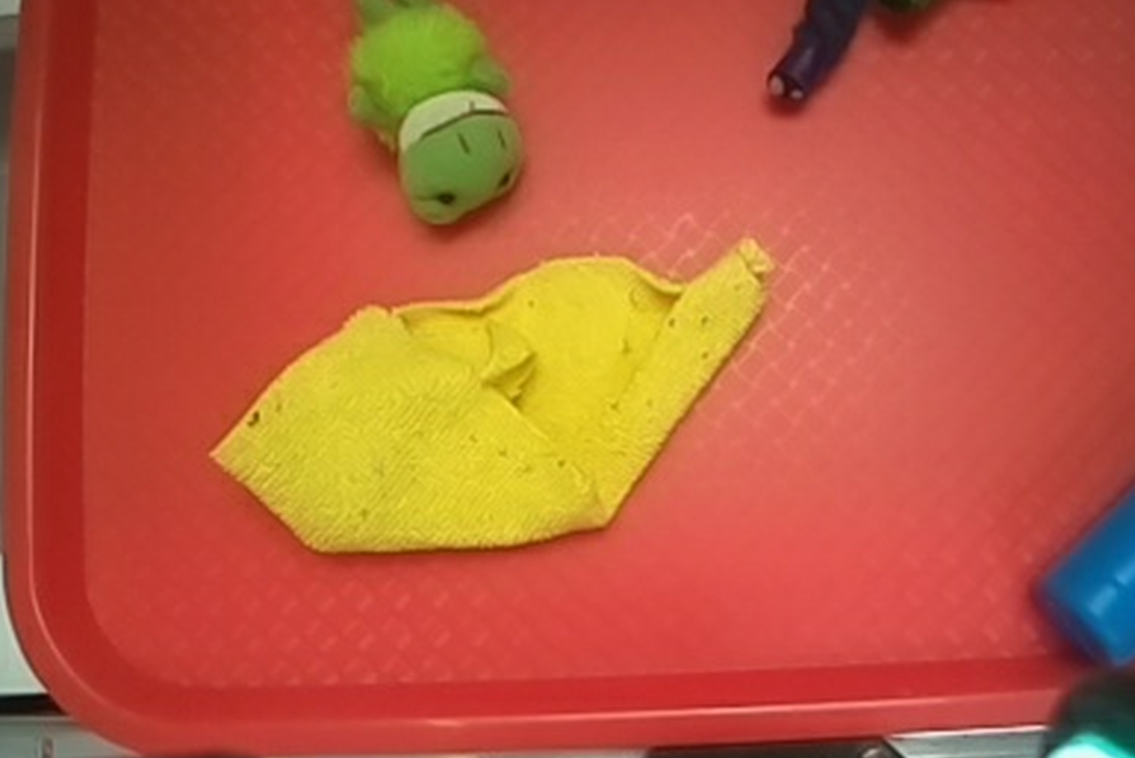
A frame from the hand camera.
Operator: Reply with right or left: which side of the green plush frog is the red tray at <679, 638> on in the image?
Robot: right
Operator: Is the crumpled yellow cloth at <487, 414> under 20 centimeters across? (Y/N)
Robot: Y.
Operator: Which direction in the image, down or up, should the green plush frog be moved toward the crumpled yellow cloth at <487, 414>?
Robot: down
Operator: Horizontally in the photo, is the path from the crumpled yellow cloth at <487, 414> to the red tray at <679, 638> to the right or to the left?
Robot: right
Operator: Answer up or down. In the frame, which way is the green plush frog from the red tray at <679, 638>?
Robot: up
